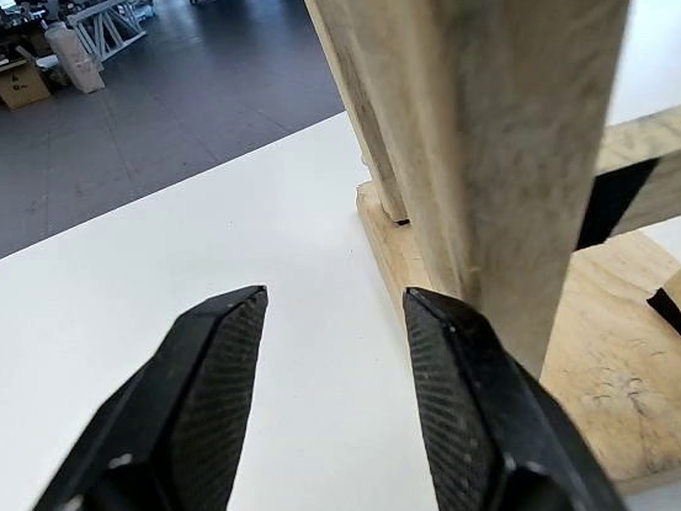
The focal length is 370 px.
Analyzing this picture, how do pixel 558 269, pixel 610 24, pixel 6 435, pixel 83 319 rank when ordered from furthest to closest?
1. pixel 83 319
2. pixel 6 435
3. pixel 558 269
4. pixel 610 24

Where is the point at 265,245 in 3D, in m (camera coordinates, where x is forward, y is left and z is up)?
(0.317, 0.064, 0.008)

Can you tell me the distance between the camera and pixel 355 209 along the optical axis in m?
0.332

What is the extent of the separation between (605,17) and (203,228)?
1.113 feet

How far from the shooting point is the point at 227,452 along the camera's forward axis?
0.071 m

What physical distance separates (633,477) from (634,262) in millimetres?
128

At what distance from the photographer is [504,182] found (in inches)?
2.64

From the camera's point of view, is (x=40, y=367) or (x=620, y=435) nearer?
(x=620, y=435)

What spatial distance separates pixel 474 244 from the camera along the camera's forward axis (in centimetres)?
7.1

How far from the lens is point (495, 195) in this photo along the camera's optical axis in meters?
0.068

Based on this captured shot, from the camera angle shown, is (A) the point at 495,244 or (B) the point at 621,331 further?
(B) the point at 621,331

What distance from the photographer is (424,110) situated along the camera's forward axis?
6.4 centimetres

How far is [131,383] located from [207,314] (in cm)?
1.8

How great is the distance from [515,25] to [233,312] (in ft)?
0.221

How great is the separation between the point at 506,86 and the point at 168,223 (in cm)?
36.6

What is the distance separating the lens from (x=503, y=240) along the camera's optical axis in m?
0.071

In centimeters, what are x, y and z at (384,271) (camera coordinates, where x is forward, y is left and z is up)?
(25.0, -3.0, -1.1)

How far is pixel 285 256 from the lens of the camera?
0.301 metres

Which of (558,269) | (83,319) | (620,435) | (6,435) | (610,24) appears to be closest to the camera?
(610,24)

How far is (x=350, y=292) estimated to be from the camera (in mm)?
254

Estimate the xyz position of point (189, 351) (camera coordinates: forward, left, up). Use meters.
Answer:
(0.064, 0.026, -0.017)

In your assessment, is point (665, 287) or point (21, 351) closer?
point (665, 287)

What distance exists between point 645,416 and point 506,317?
0.124m
